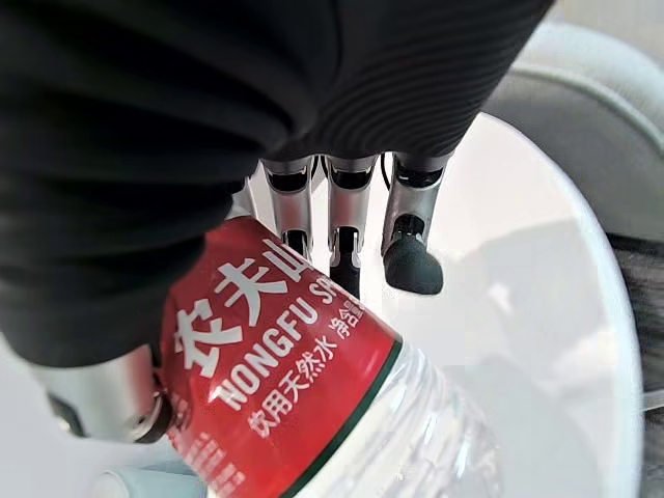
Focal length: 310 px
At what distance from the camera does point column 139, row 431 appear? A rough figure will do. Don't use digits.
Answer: Eight centimetres
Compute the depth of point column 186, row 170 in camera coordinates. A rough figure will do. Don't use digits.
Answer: Five centimetres
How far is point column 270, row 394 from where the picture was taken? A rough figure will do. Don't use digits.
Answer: Eight centimetres
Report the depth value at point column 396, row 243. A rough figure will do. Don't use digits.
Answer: Thirteen centimetres
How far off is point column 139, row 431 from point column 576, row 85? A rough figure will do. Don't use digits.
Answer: Thirty-four centimetres
